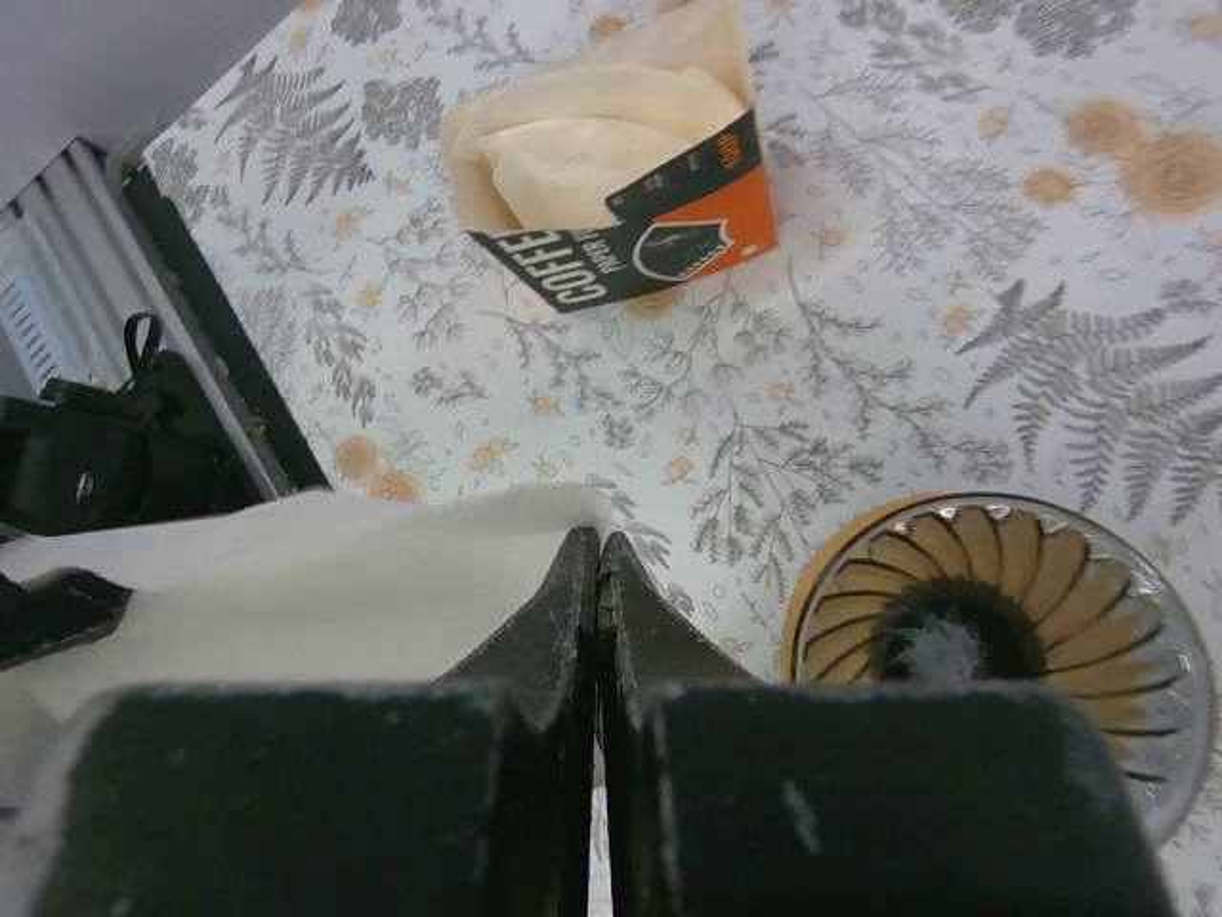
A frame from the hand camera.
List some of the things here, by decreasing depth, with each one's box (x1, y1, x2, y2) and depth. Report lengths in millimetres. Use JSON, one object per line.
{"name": "coffee filter package", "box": [441, 0, 777, 311], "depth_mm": 331}
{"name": "clear glass bowl", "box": [781, 493, 1214, 842], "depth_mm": 268}

